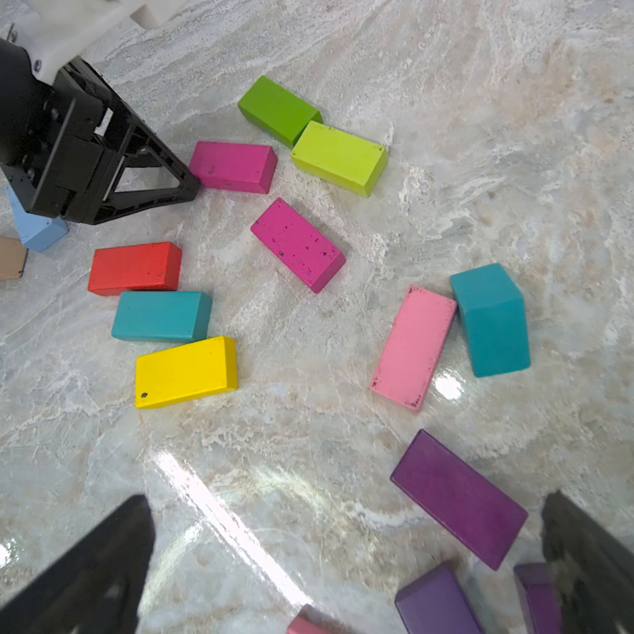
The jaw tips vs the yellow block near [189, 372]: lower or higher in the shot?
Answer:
lower
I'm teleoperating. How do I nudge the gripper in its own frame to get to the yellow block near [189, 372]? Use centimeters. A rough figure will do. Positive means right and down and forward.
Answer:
-10, +6, +13
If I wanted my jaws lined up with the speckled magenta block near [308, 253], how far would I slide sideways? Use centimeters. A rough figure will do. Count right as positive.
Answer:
-3
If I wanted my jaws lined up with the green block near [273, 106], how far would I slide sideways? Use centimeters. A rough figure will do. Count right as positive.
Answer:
-6
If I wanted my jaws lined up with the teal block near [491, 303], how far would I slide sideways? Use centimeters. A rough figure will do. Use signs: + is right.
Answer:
+7
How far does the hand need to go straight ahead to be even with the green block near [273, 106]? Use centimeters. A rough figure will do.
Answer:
25
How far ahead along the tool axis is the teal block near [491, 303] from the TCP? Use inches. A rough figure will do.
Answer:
5
